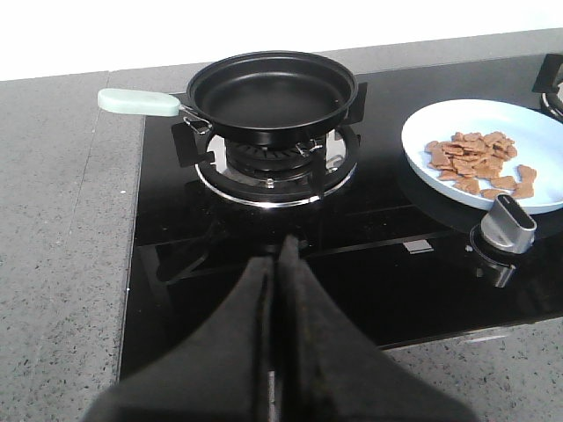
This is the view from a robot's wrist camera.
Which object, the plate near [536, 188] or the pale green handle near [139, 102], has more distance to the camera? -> the plate
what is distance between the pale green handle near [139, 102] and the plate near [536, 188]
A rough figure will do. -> approximately 37 centimetres
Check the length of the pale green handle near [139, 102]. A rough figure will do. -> approximately 6 centimetres
